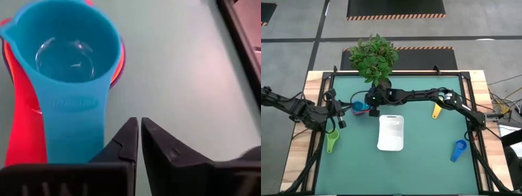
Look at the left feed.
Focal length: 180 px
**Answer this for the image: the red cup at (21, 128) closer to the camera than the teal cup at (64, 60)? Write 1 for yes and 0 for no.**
1

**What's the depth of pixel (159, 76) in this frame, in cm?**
approx. 20.5 cm

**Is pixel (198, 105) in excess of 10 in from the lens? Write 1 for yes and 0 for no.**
0

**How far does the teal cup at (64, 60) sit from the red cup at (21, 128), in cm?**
approx. 5.9 cm

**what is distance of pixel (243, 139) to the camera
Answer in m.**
approx. 0.212 m

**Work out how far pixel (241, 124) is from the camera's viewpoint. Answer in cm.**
approx. 22.0 cm

